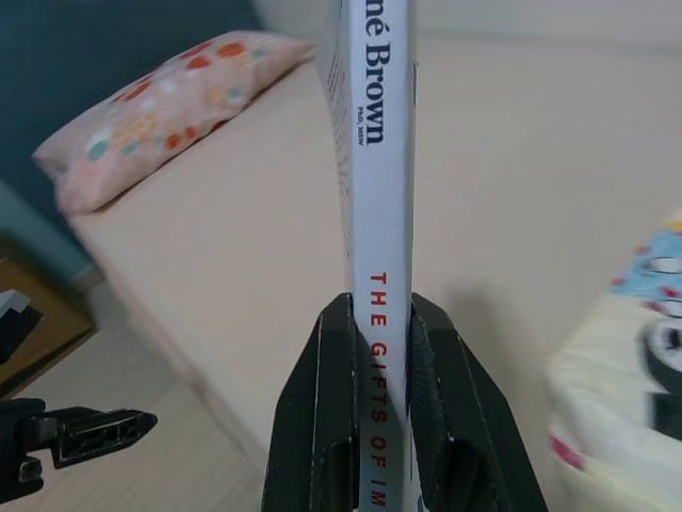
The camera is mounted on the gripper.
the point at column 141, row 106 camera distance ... 871 mm.
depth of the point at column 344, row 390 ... 71 mm.
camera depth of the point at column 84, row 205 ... 848 mm.
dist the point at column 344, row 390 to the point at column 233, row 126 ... 915 mm.
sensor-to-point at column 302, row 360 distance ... 79 mm.
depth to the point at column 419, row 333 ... 87 mm.
